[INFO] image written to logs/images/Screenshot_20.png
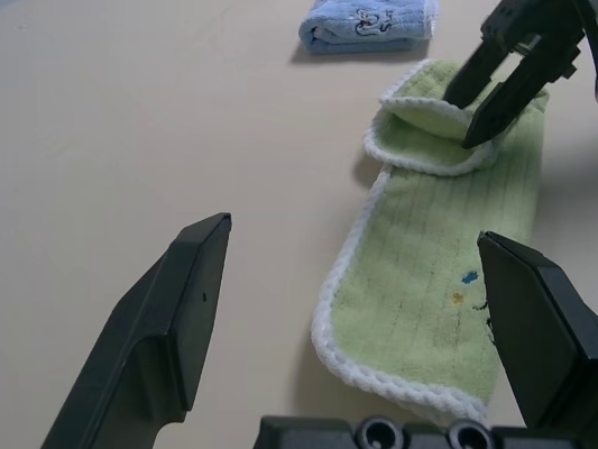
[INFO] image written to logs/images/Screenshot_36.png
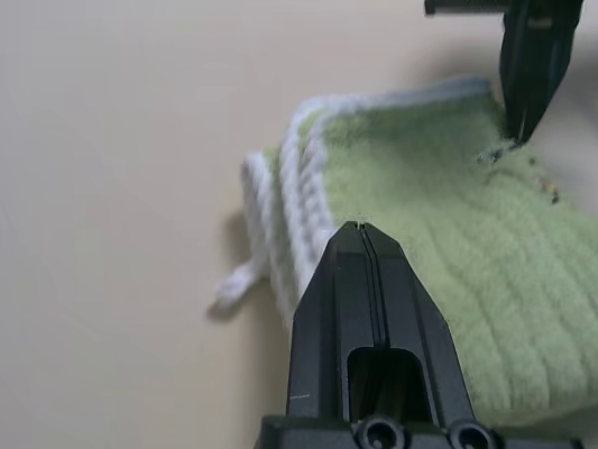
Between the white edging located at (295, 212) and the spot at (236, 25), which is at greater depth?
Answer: The spot at (236, 25).
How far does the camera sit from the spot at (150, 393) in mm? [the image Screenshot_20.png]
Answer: 86 mm.
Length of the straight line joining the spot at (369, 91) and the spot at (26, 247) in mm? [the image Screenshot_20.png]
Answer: 330 mm.
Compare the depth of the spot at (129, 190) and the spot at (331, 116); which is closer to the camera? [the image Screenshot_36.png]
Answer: The spot at (331, 116).
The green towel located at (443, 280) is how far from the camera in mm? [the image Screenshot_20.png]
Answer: 271 mm.
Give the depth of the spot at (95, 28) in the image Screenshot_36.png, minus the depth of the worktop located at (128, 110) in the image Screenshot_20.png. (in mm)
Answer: -139 mm.
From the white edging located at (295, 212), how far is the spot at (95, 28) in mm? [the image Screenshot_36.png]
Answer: 252 mm.
